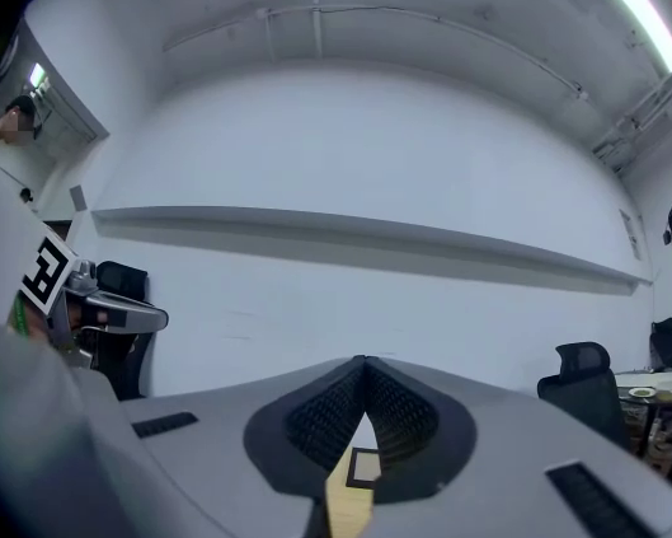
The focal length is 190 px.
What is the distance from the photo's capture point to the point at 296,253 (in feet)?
2.628

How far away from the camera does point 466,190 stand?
0.709 metres

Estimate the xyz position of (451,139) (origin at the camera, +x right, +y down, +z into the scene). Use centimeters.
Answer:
(59.5, -70.4, 79.1)

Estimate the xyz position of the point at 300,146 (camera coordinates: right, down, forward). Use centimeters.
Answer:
(-18.2, -57.2, 82.2)

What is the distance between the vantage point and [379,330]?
27.84 inches

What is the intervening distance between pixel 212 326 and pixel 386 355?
73.1cm

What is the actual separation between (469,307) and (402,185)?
1.969ft

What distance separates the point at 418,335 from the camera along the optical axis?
0.688 meters

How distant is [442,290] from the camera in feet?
2.351

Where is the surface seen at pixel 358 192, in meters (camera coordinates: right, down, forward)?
(0.087, -0.307, 0.734)

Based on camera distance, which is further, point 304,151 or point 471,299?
point 304,151

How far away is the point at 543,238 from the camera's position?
2.031ft

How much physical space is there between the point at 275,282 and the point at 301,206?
322 mm

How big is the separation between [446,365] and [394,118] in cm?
123.6

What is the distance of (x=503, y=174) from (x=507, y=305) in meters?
0.693

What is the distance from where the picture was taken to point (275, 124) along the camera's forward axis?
2.886 feet

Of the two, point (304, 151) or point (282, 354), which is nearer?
point (282, 354)

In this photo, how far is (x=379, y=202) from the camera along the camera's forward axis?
0.715 meters

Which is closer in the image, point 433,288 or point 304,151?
point 433,288

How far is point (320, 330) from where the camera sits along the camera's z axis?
72.5cm

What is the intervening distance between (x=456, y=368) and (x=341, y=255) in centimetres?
67.8
